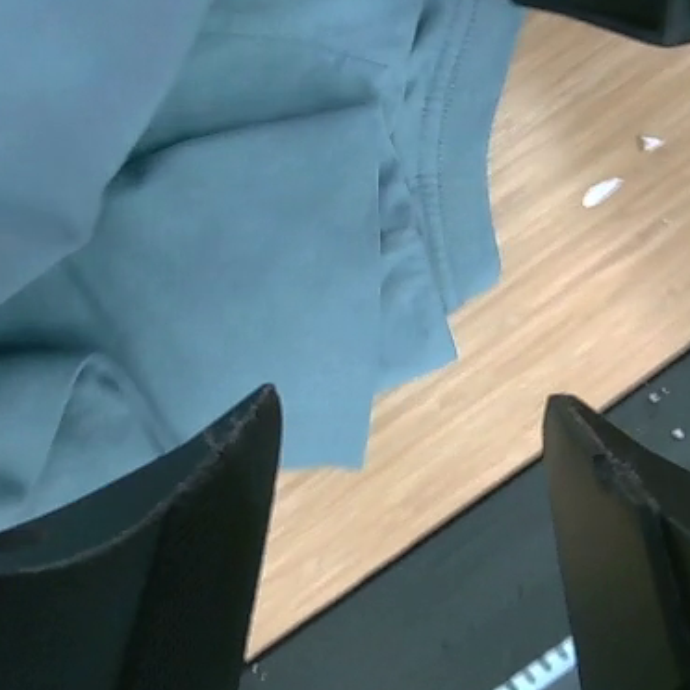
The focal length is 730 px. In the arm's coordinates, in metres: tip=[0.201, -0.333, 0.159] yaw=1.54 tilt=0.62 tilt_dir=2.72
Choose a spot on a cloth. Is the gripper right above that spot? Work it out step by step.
Cloth: pixel (290, 234)
Going straight down, the gripper lands at: (328, 258)
Error right in the picture ≈ -0.013 m
Error up in the picture ≈ 0.010 m
Picture right, in the arm's axes = (cos(yaw), sin(yaw)) = (cos(1.54), sin(1.54)) = (0.031, 1.000)
Picture up, in the arm's axes = (-sin(yaw), cos(yaw)) = (-1.000, 0.031)
Move = error right × picture right + error up × picture up = -0.013 × (0.031, 1.000) + 0.010 × (-1.000, 0.031) = (-0.010, -0.013) m
New position = tip + move = (0.201, -0.333) + (-0.010, -0.013) = (0.191, -0.346) m
Length of the move = √((-0.010)² + (-0.013)²) = 0.016 m
Lined up (within 0.02 m)? 0.016 < 0.02, so yes
